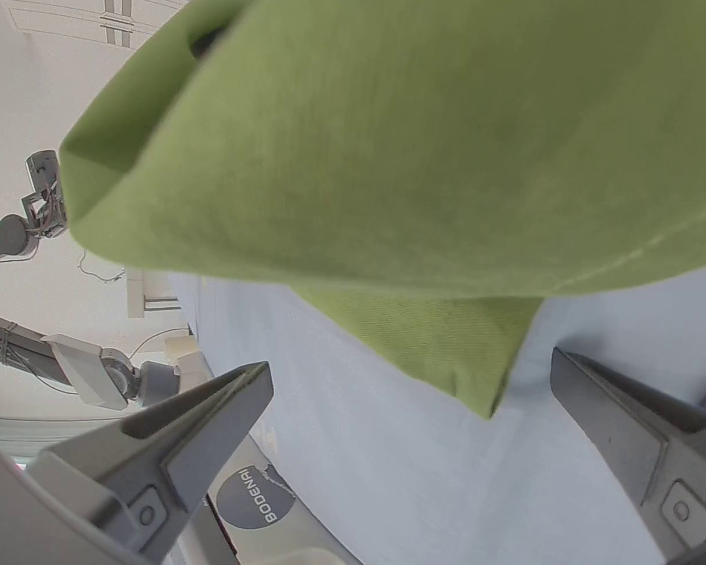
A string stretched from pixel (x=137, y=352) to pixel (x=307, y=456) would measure 374.4 cm.
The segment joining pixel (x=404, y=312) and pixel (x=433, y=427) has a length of 5.0 cm.
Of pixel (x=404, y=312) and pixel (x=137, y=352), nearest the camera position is pixel (x=404, y=312).
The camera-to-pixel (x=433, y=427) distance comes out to 11.9 cm.
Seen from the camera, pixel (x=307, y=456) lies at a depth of 21.8 cm.
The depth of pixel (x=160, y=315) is 322.2 cm.
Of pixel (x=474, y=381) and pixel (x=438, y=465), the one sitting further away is pixel (x=438, y=465).
